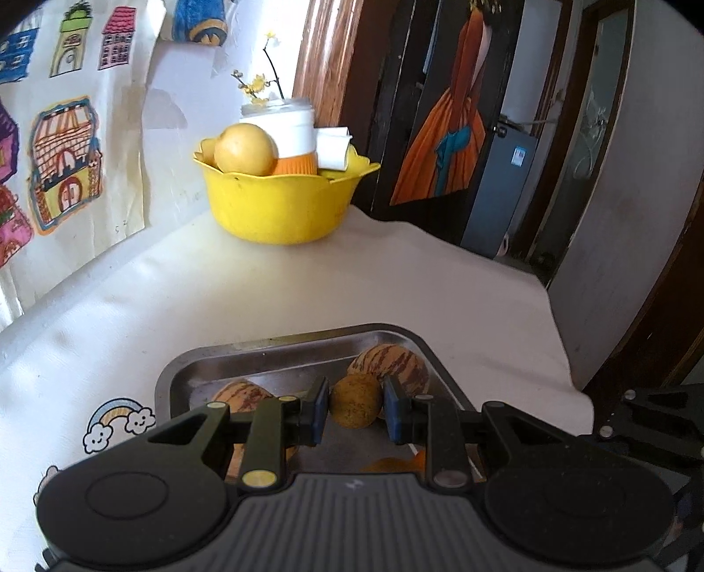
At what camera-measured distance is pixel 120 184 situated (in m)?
0.24

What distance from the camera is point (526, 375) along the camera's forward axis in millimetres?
268

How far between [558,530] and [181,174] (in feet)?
1.42

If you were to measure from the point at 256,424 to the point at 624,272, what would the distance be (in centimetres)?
123.1

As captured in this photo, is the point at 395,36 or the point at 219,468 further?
the point at 395,36

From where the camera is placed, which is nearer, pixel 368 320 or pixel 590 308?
pixel 368 320

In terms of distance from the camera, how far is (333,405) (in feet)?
0.46

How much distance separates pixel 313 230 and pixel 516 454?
31.7 cm

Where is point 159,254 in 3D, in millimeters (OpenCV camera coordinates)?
(-215, -56, 311)

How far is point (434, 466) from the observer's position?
6.3 centimetres

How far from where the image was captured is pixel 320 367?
0.24 metres

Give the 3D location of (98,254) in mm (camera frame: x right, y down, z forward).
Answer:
(-248, -49, 240)

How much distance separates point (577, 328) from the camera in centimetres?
109.2

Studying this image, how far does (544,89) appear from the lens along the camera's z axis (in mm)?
1548

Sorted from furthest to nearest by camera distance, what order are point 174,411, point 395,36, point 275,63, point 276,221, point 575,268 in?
1. point 575,268
2. point 395,36
3. point 275,63
4. point 276,221
5. point 174,411

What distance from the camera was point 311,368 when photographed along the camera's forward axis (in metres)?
0.23

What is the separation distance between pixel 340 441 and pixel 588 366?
3.713 ft

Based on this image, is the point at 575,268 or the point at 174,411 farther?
the point at 575,268

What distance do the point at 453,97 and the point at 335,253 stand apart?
2.290ft

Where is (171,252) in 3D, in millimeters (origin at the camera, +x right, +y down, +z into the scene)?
(-202, -58, 316)

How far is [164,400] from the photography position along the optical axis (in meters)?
0.17

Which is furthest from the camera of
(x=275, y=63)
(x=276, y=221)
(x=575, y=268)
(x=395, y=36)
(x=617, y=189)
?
(x=575, y=268)

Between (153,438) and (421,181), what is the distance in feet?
2.99
